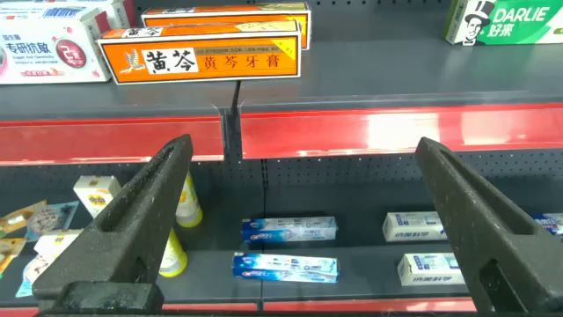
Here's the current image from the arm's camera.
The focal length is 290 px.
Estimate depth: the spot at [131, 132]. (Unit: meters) 0.265 m.
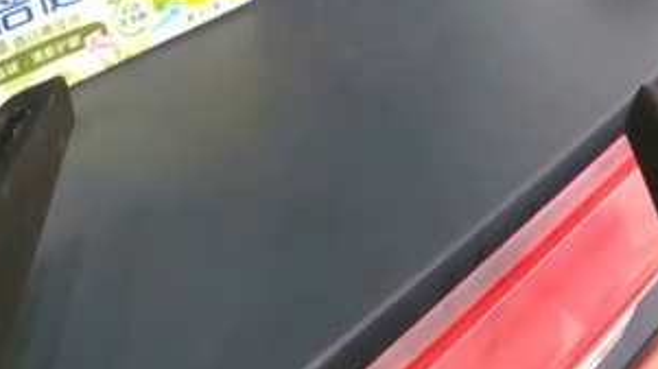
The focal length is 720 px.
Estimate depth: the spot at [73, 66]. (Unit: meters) 0.223 m.
